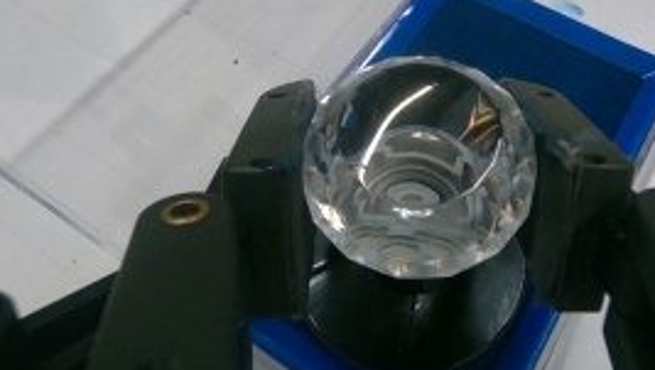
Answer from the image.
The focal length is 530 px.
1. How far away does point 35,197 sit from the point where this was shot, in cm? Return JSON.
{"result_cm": 16.7}
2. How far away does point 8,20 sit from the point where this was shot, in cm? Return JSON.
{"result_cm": 19.9}
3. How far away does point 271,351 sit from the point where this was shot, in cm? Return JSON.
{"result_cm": 12.7}
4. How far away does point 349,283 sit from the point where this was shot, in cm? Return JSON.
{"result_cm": 10.5}
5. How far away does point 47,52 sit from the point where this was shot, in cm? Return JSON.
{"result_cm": 19.1}
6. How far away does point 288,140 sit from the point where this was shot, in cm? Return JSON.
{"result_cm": 8.5}
